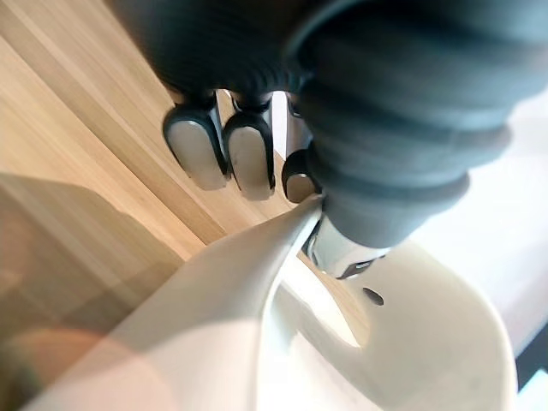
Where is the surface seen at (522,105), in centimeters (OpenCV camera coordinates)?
(22.0, -9.7, 23.1)

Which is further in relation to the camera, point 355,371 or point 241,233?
point 355,371

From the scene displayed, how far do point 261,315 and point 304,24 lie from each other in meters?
0.063

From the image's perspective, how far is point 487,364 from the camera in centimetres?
9.1

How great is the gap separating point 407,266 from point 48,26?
199 mm

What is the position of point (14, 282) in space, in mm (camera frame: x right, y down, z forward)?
(-105, 28, 101)

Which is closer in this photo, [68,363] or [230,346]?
[230,346]

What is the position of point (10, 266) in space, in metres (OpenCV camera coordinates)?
(-0.107, 0.021, 0.101)

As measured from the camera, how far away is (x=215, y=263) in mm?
93

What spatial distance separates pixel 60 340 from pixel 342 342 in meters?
0.151

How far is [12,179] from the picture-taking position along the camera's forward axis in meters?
0.103

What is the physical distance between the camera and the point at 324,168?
6.5 centimetres

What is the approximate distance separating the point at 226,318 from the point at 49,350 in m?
0.088

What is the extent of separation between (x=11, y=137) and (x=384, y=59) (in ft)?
0.468

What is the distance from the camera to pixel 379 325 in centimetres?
14.7

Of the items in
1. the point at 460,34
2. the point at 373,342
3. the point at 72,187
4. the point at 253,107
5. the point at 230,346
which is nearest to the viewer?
the point at 460,34

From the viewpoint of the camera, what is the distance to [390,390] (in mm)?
149

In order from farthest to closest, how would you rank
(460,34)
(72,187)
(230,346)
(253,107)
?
(72,187)
(253,107)
(230,346)
(460,34)

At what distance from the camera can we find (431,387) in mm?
125

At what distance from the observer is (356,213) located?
0.221 feet

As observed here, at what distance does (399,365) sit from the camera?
148 millimetres

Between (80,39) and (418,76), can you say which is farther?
(80,39)

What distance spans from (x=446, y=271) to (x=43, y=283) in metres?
0.159
